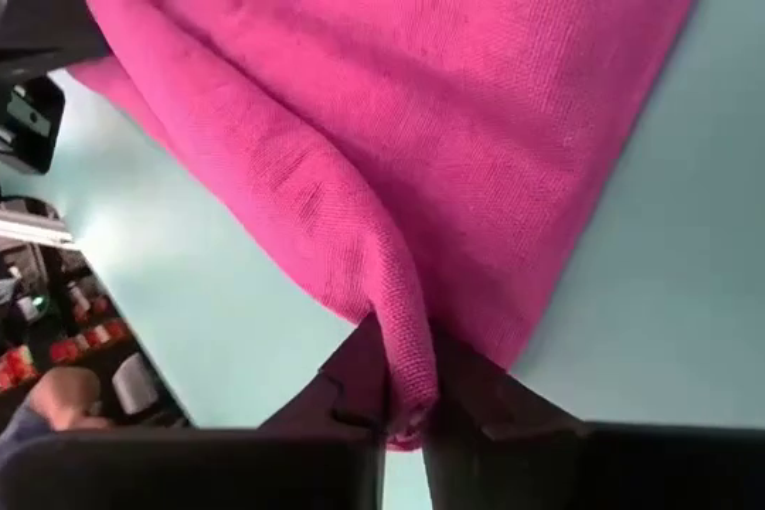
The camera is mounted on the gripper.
Prompt: After a 10 millimetres push forward along its pointing axis, is the end effector still shy of the cloth at <398, 129>? Write 1 for yes and 0 for no.
Response: 1

Prompt: lateral/vertical alignment correction for the cloth at <398, 129>
Measure in millimetres. Just the number. Positive means right and down.
Response: +1, -45

